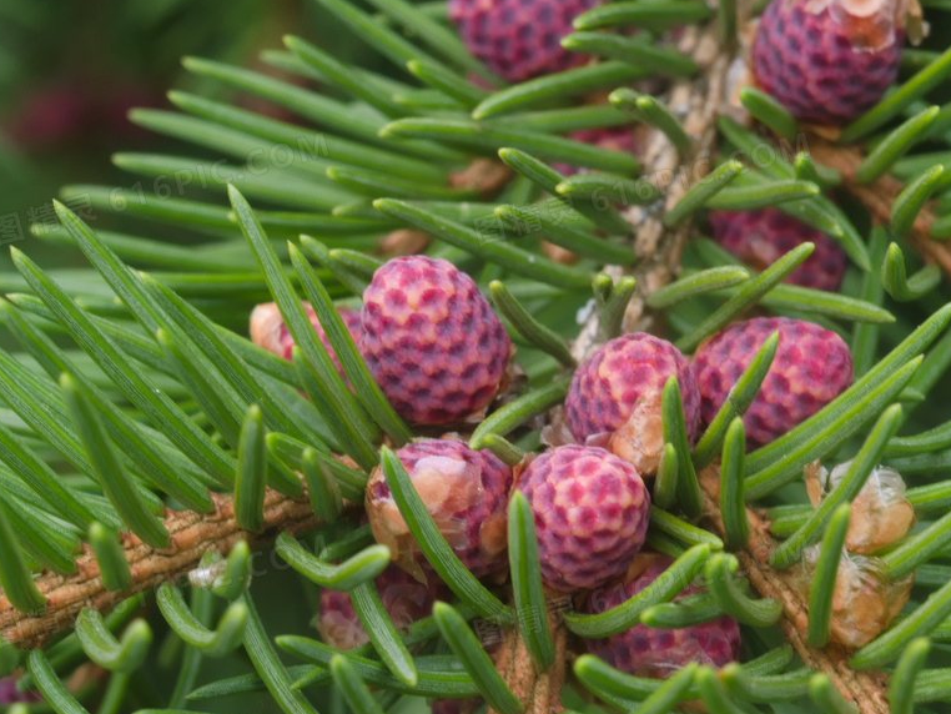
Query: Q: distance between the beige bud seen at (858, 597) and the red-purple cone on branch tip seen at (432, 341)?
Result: 3.4 cm.
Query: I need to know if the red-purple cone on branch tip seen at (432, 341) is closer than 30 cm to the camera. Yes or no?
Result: Yes.
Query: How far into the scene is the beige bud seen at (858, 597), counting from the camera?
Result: 10.3 cm.
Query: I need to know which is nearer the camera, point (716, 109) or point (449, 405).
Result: Point (449, 405).
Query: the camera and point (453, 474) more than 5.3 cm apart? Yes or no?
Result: Yes.
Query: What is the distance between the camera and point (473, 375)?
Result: 11.1 cm.
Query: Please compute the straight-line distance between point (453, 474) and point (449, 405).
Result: 0.8 cm.
